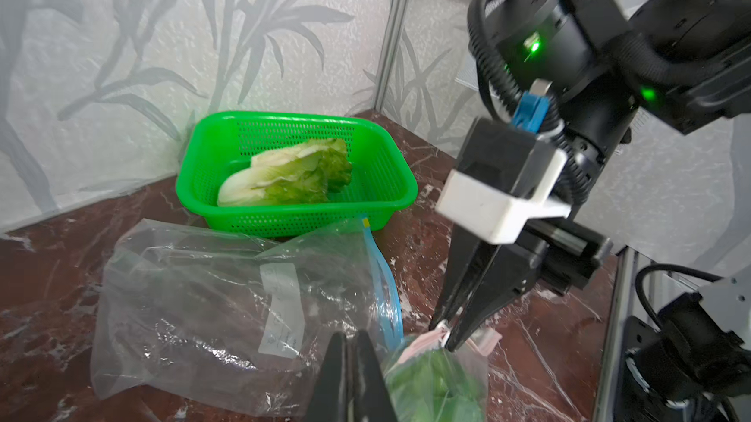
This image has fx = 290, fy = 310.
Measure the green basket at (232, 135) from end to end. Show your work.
Real size ≈ 37.6 cm
Endpoints: (181, 169), (416, 183)
Size in pixels = √((416 − 181)² + (183 − 169)²) = 235 px
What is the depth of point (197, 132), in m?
0.503
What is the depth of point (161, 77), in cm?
49.7
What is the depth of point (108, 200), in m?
0.484
